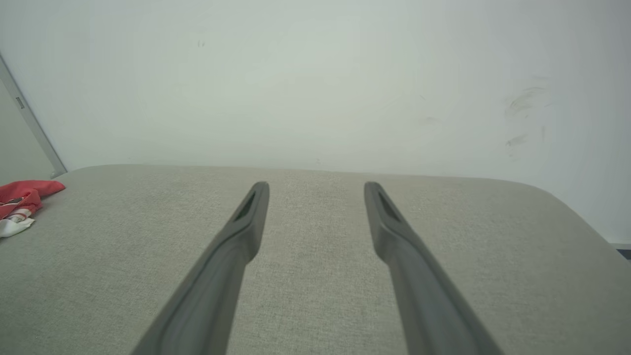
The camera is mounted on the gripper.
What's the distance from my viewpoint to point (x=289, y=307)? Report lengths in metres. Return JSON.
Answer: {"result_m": 0.243}
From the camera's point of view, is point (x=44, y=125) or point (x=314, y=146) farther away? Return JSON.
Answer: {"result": "point (x=44, y=125)"}
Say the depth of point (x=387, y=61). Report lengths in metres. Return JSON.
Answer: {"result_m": 0.523}
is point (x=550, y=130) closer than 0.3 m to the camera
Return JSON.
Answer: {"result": false}
